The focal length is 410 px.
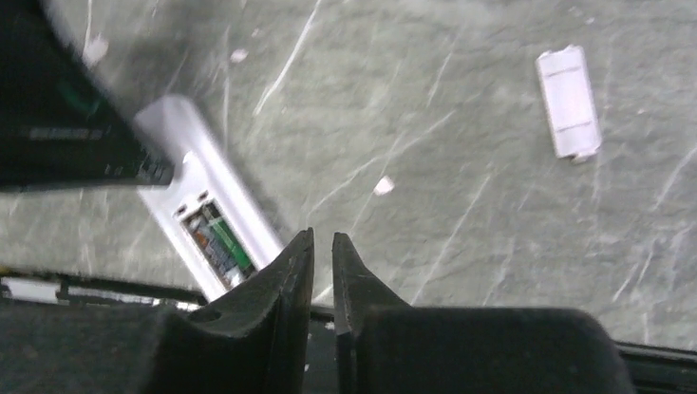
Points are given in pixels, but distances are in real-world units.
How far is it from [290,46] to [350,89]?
0.04m

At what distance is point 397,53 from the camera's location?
0.22 meters

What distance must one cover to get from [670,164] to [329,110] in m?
0.19

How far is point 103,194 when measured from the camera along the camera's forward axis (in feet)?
0.75

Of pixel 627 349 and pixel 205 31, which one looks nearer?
pixel 205 31

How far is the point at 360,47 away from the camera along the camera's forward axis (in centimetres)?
22.1

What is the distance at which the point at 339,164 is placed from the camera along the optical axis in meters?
0.23

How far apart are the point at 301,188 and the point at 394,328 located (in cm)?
19.9

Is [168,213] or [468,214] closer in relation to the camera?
[168,213]

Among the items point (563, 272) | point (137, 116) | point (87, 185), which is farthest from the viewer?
point (563, 272)

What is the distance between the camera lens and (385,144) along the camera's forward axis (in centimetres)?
22.7

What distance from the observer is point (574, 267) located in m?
0.23

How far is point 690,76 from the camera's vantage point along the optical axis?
0.22 m

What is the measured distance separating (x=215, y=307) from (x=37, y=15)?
0.425 feet

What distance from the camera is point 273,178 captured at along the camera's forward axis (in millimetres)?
229

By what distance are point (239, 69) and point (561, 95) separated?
0.17 metres

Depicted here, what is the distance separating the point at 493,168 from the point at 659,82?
100 mm

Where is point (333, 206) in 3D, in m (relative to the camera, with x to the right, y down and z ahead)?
(-0.008, 0.005, 0.230)

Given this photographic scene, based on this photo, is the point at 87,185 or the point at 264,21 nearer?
the point at 87,185

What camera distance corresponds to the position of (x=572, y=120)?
0.22m

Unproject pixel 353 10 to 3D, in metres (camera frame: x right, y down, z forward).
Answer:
(0.003, -0.100, 0.219)

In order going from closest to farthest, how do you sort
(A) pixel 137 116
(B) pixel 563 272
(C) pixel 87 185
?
(C) pixel 87 185 < (A) pixel 137 116 < (B) pixel 563 272

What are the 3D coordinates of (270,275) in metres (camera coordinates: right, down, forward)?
(-0.019, 0.019, 0.099)
